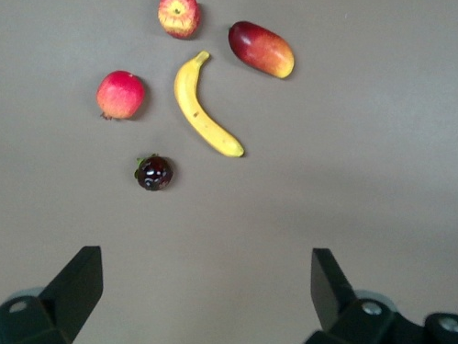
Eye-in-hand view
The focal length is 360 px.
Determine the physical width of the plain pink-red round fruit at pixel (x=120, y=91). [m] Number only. 0.075
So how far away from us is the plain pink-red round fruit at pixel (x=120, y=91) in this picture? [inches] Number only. 22.4
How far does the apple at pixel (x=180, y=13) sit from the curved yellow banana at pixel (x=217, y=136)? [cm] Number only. 20.7
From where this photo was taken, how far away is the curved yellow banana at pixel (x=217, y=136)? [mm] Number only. 602
